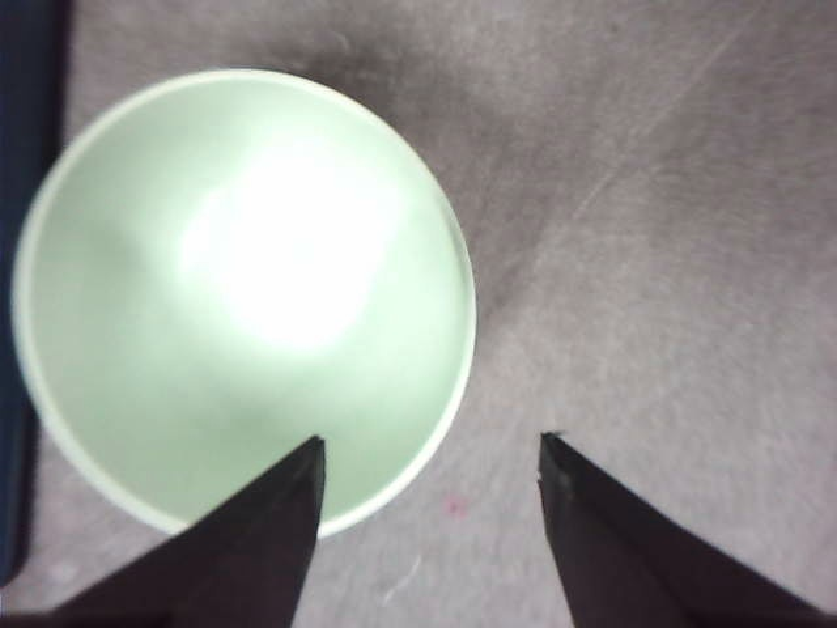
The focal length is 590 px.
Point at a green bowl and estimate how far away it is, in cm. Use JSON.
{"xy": [245, 280], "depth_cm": 22.9}
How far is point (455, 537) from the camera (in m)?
0.229
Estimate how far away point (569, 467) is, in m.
0.108
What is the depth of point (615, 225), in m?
0.213
